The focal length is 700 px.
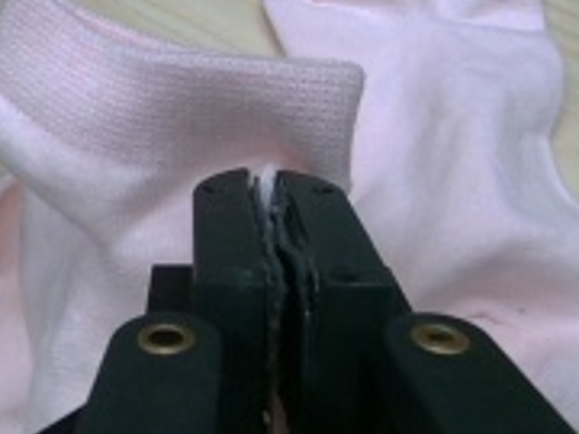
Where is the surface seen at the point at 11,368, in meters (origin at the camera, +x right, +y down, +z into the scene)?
(-0.073, 0.040, 0.178)

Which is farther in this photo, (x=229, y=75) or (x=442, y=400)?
(x=229, y=75)

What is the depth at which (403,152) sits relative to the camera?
207mm

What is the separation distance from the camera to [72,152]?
0.112 m

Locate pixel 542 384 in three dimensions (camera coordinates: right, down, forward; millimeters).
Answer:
(61, 41, 181)

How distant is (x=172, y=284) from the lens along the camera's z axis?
88mm

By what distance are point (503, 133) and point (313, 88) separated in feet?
0.342

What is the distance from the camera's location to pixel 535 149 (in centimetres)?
20.8

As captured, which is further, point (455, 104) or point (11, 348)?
point (455, 104)

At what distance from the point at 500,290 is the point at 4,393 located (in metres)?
0.129

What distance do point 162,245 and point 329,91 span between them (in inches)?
1.53

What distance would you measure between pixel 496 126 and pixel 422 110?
0.023m

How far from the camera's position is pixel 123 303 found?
4.77 inches

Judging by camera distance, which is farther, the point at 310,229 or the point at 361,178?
the point at 361,178

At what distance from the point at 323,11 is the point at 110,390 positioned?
0.191 meters

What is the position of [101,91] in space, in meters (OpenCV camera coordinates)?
(-0.030, -0.020, 0.107)

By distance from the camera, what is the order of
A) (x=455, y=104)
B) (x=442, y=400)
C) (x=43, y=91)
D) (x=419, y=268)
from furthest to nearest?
(x=455, y=104) → (x=419, y=268) → (x=43, y=91) → (x=442, y=400)

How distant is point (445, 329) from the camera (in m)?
0.076

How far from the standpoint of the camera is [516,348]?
18.5 centimetres

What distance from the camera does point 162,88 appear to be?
0.105 meters

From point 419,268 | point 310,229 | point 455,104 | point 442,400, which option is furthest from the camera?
point 455,104

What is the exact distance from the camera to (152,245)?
0.119 meters

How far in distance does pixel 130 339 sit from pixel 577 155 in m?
0.177
